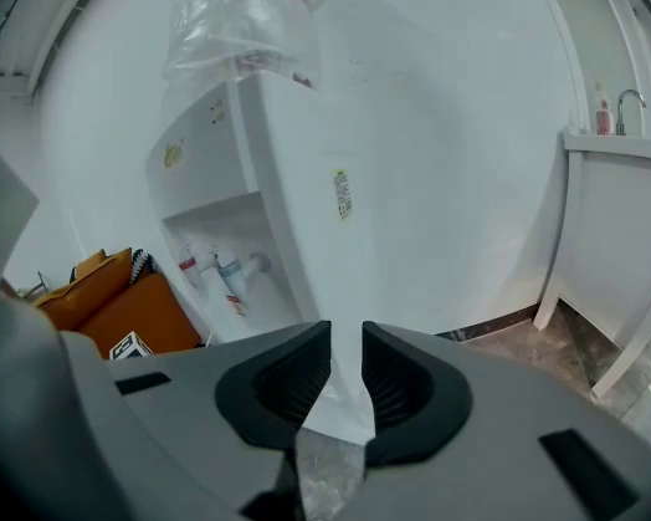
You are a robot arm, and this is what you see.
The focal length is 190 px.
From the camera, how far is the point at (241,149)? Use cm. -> approximately 13.8 centimeters
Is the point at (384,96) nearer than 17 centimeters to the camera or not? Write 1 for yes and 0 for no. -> 0
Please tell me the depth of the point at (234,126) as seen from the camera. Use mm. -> approximately 130 millimeters
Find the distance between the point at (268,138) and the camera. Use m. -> approximately 0.128 meters
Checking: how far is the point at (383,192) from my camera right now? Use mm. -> approximately 429 millimeters
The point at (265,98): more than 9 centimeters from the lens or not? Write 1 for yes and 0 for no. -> 1
